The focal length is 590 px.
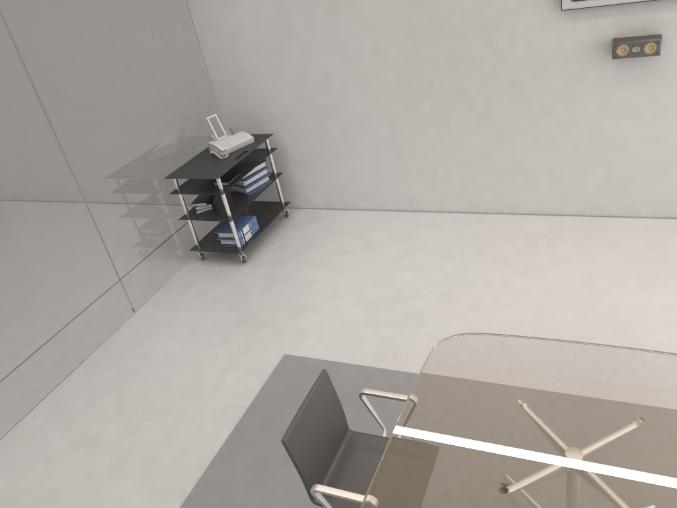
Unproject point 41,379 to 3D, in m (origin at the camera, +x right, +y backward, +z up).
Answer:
(-2.07, -4.10, -0.88)

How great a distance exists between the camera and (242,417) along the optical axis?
3607mm

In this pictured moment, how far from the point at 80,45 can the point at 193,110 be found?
4.25 feet

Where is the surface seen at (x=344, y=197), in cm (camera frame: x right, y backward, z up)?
(6, -574, 55)

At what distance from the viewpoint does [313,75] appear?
16.9ft

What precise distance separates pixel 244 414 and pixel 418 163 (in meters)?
2.74

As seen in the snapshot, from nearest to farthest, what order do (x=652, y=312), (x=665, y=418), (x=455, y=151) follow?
1. (x=665, y=418)
2. (x=652, y=312)
3. (x=455, y=151)

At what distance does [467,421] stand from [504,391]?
0.23 meters

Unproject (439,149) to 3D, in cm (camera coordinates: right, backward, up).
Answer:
(87, -508, 90)

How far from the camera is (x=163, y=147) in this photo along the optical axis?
16.7 ft

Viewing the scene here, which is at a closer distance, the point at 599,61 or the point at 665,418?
the point at 665,418

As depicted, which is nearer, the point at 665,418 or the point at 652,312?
the point at 665,418

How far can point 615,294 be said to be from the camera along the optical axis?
3.97 meters

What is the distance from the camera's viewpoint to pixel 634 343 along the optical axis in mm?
3549

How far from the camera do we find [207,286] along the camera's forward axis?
5.04 m

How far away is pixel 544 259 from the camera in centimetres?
447

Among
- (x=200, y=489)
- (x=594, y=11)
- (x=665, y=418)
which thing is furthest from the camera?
(x=594, y=11)

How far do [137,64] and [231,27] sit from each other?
957mm

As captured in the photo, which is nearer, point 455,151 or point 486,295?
point 486,295

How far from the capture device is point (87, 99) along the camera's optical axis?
4.32 meters

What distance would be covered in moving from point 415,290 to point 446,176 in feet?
4.21

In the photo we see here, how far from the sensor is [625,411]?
2.25 meters

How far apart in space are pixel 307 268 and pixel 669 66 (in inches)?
121
